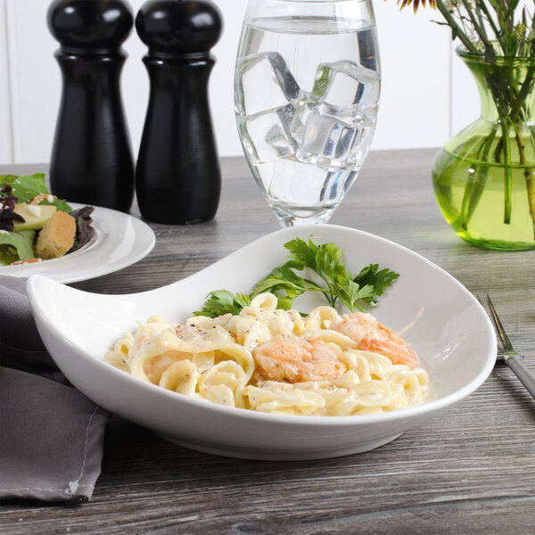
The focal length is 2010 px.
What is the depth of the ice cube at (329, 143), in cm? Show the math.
Edges: (301, 136), (353, 151)
Physical size ≈ 3.5 cm
Size in pixels = √((353 − 301)² + (151 − 136)²) = 54 px
Depth = focal length × physical size ÷ size in pixels = 2010 × 3.5 ÷ 54 = 130.3 cm
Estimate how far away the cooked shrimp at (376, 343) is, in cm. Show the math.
Edges: (345, 315), (416, 367)
Physical size ≈ 5.0 cm
Size in pixels = √((416 − 345)² + (367 − 315)²) = 88 px
Depth = focal length × physical size ÷ size in pixels = 2010 × 5.0 ÷ 88 = 114.2 cm
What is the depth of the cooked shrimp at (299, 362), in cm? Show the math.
Edges: (254, 361), (339, 354)
Physical size ≈ 4.8 cm
Size in pixels = √((339 − 254)² + (361 − 354)²) = 85 px
Depth = focal length × physical size ÷ size in pixels = 2010 × 4.8 ÷ 85 = 113.5 cm
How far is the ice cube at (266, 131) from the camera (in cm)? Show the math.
Edges: (238, 129), (302, 129)
Physical size ≈ 4.2 cm
Size in pixels = 302 − 238 = 64 px
Depth = focal length × physical size ÷ size in pixels = 2010 × 4.2 ÷ 64 = 131.9 cm
